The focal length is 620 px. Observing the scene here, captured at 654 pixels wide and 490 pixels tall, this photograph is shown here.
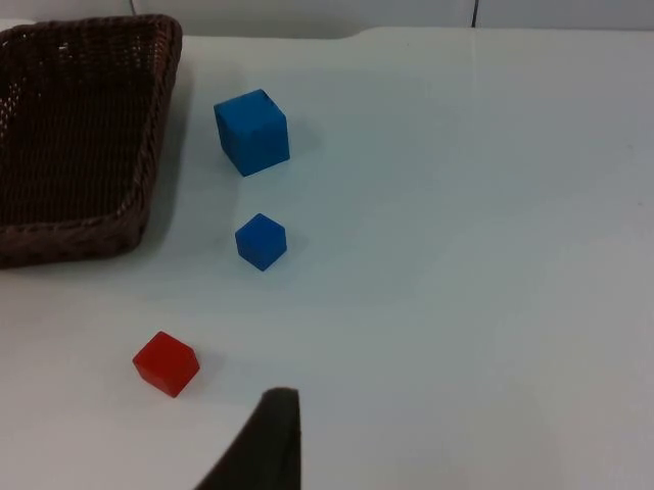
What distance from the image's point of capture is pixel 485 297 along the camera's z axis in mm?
473

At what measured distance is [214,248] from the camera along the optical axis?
51.4 centimetres

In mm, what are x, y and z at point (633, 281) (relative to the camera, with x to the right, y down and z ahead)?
(234, 14, 479)

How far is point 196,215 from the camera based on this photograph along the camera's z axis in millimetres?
539

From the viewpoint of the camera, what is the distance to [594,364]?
0.433 m

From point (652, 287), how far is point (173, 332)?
36.1cm

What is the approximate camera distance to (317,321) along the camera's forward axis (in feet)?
1.522

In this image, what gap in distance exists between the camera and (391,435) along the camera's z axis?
405 millimetres

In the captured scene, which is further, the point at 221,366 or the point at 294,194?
the point at 294,194

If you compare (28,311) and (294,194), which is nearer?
(28,311)

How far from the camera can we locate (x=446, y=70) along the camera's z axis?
66.9 centimetres

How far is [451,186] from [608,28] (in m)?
0.327

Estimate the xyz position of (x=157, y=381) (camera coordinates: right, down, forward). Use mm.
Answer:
(-112, 79, 418)

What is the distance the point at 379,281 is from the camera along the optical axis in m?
0.487

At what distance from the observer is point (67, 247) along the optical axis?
0.478 metres

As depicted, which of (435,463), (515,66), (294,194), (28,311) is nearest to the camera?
(435,463)

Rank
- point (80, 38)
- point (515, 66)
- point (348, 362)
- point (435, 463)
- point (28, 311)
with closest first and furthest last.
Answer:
1. point (435, 463)
2. point (348, 362)
3. point (28, 311)
4. point (80, 38)
5. point (515, 66)

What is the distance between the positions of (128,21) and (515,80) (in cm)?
39.3

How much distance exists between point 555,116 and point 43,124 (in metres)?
0.500

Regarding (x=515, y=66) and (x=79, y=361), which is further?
(x=515, y=66)

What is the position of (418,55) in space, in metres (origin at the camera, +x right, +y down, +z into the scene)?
(0.102, -0.228, 0.689)

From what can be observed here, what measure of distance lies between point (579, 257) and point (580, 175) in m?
0.100

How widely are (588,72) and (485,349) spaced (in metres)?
0.373
